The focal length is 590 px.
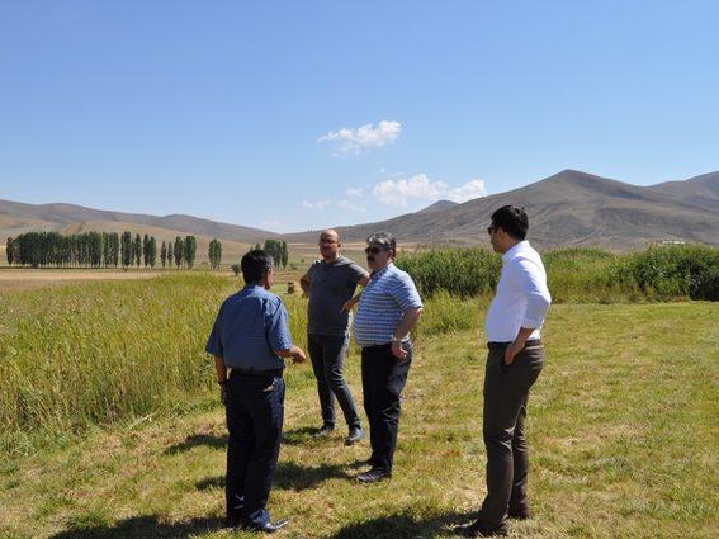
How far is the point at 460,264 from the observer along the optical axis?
2044 centimetres

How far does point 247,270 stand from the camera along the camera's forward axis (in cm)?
416

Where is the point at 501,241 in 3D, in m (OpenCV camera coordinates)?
(0.90, -0.18, 3.77)

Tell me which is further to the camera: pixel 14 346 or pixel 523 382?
pixel 14 346

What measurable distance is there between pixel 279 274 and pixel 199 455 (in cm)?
6376

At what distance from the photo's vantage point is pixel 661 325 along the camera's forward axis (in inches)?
533

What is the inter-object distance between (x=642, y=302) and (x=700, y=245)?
459cm

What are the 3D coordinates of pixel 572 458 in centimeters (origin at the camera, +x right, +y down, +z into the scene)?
(194, 172, 541)

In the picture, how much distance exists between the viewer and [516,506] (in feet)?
13.7

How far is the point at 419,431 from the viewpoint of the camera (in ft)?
20.9

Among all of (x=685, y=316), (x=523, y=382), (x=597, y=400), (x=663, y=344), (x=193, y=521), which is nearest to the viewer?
(x=523, y=382)

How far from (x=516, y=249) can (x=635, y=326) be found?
11.3 meters

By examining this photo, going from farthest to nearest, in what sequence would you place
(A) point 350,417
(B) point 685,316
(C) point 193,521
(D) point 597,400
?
1. (B) point 685,316
2. (D) point 597,400
3. (A) point 350,417
4. (C) point 193,521

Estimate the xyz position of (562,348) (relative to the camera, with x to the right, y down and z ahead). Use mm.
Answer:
(3885, 1508, 11365)

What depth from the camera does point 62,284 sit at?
29.3 metres

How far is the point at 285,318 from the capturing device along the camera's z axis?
4.16 meters

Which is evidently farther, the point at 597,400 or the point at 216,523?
the point at 597,400

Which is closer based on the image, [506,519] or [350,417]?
[506,519]

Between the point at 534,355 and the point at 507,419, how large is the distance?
17.1 inches

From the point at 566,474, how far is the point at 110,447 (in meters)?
4.63

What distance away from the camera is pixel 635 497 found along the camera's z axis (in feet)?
14.8

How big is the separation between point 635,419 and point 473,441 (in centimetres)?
202

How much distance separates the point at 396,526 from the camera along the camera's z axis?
4.16 metres
